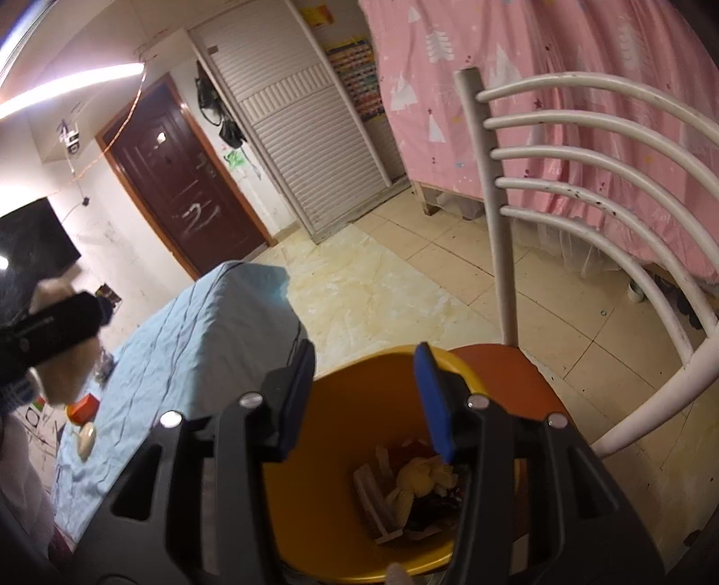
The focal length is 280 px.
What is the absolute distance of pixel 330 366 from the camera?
1164mm

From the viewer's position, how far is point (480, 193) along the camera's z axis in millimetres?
1127

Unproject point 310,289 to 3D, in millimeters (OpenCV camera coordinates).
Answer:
(-330, 32, 1694)

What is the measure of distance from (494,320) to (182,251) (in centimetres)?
263.1

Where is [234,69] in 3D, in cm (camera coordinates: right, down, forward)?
(-87.5, -144.8, 129.7)

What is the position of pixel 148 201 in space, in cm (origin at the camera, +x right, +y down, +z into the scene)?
(-200.5, -76.4, 190.5)

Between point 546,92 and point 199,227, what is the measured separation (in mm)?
2713

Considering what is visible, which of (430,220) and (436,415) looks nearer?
(436,415)

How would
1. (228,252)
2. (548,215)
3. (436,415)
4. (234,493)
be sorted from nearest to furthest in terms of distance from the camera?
(234,493)
(436,415)
(548,215)
(228,252)

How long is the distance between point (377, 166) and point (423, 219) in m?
0.646

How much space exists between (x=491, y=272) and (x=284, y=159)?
1.511m

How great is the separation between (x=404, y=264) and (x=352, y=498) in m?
1.252

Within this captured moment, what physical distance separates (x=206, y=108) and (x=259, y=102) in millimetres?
388

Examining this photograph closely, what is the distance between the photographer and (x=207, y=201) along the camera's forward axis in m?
2.180

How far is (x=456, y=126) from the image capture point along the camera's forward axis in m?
1.025

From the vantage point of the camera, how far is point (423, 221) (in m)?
1.702

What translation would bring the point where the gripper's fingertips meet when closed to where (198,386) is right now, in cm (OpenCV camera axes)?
(-13.5, 4.6, 5.4)

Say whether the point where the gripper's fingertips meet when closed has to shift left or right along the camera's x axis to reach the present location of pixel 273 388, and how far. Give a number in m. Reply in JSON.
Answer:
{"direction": "left", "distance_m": 0.031}

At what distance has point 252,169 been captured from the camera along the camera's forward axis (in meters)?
2.195

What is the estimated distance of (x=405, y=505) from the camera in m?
0.275

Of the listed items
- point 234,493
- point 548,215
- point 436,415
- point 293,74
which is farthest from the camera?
point 293,74

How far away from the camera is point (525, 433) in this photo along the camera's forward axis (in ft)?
0.208

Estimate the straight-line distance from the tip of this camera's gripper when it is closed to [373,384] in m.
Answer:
0.178

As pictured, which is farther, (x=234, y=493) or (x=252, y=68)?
(x=252, y=68)

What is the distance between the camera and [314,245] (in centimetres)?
213.9

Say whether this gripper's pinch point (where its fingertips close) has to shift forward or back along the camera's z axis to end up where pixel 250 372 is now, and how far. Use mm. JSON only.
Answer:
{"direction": "forward", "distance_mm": 136}

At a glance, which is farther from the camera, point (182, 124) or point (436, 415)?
point (182, 124)
